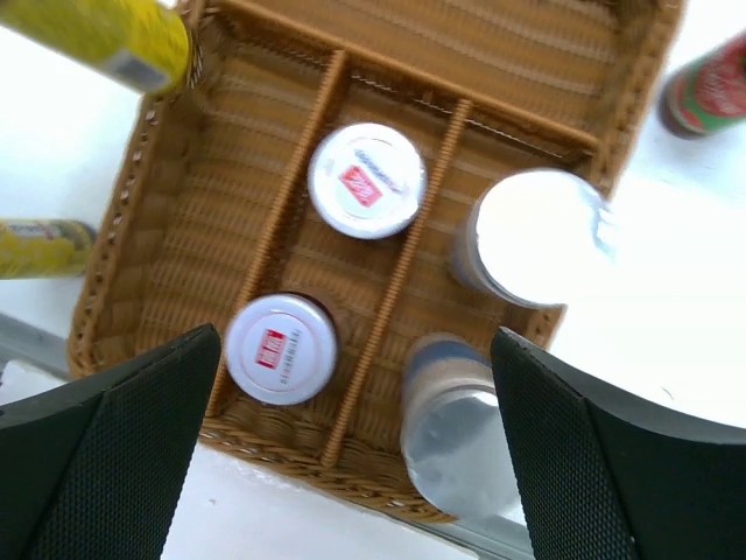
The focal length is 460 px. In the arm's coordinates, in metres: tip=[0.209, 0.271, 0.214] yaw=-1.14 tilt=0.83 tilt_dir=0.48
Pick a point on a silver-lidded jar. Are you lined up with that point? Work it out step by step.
Silver-lidded jar: at (532, 244)
Spot straight below the gripper: (379, 294)
Gap right in the image ≈ 0.069 m
Gap up in the image ≈ 0.032 m
Image right, in the arm's axes = (cos(yaw), sin(yaw)) = (cos(-1.14), sin(-1.14)) = (0.418, -0.909)
Image up, in the arm's axes = (-sin(yaw), cos(yaw)) = (0.909, 0.418)
Move = gap right × image right + gap up × image up = 0.069 × (0.418, -0.909) + 0.032 × (0.909, 0.418) = (0.058, -0.049) m
Target = tip + move = (0.209, 0.271) + (0.058, -0.049) = (0.267, 0.222) m
Distance to move = √(0.058² + (-0.049)²) = 0.076 m
Lined up (within 0.02 m)? 0.076 ≥ 0.02, so no
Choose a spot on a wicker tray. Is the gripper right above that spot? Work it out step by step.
Wicker tray: at (501, 86)
Spot straight below the gripper: (379, 294)
Gap right in the image ≈ 0.087 m
Gap up in the image ≈ 0.151 m
Image right, in the arm's axes = (cos(yaw), sin(yaw)) = (cos(-1.14), sin(-1.14)) = (0.418, -0.909)
Image up, in the arm's axes = (-sin(yaw), cos(yaw)) = (0.909, 0.418)
Move = gap right × image right + gap up × image up = 0.087 × (0.418, -0.909) + 0.151 × (0.909, 0.418) = (0.174, -0.016) m
Target = tip + move = (0.209, 0.271) + (0.174, -0.016) = (0.383, 0.255) m
Distance to move = √(0.174² + (-0.016)²) = 0.175 m
Lined up (within 0.02 m)? 0.175 ≥ 0.02, so no
